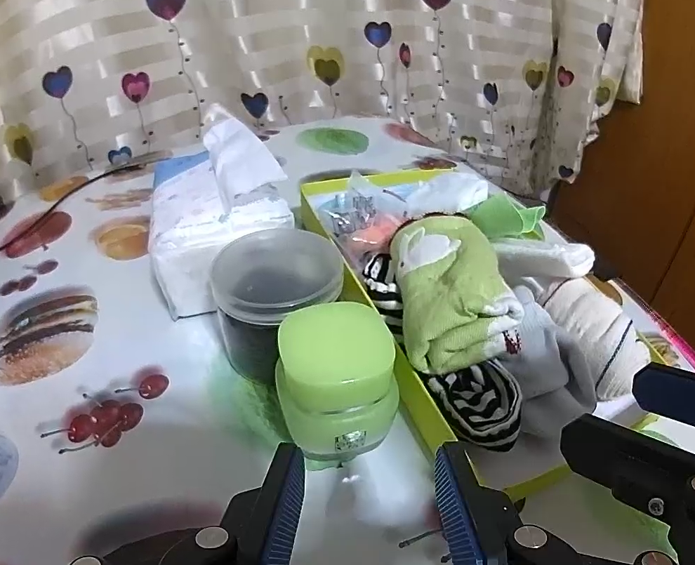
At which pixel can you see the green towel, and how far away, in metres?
[449,294], 0.191 metres

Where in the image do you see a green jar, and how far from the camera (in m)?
(337, 377), 0.163 m

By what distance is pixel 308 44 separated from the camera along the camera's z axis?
641mm

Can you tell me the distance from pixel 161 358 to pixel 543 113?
98.5cm

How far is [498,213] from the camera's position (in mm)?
249

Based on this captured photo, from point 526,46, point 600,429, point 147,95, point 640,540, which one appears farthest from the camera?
point 526,46

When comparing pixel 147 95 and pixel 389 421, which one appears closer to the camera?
pixel 389 421

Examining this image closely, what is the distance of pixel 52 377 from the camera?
8.91 inches

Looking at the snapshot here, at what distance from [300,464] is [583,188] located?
111.2cm

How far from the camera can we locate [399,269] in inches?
9.54

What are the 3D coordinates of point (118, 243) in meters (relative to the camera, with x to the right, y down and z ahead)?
(-0.201, -0.040, 0.345)

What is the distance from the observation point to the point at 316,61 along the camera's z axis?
26.24 inches

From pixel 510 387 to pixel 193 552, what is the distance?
0.523 ft

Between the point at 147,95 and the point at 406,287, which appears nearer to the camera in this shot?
the point at 406,287

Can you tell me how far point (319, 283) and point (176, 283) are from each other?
100mm

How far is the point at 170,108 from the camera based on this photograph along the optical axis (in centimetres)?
60.0

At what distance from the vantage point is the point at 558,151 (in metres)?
0.92

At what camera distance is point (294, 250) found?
0.753 feet

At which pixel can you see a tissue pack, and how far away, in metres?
[213,216], 0.244 metres

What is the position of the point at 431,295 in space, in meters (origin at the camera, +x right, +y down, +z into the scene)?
(0.040, 0.006, 0.203)

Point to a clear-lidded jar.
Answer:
(272,294)
